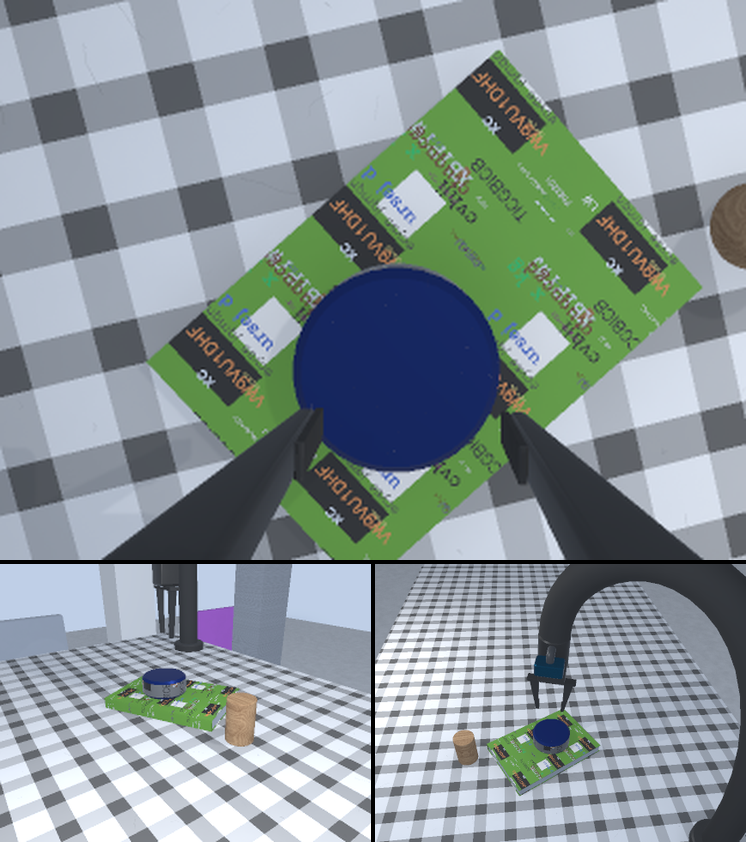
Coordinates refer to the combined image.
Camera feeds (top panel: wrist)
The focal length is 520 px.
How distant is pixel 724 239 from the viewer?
0.800 feet

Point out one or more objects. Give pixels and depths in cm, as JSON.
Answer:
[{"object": "book", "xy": [483, 230], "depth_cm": 24.0}, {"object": "can", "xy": [398, 368], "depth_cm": 21.3}]

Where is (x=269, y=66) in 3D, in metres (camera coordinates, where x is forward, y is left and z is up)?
(0.259, 0.050, 0.106)

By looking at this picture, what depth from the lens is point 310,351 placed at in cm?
21.4

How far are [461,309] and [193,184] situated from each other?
0.489 feet

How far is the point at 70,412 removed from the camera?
281mm

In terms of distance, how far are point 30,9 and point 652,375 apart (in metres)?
0.36

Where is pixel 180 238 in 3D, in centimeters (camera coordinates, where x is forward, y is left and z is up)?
(26.9, 9.4, 2.2)

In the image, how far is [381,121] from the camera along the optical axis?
0.26m

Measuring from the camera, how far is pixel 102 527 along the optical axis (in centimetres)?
28.6

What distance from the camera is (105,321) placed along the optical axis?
276 mm

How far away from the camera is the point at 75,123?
267mm

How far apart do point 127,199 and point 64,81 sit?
0.07 m

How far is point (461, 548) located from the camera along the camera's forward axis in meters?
0.28

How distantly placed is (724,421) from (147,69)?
13.52 inches
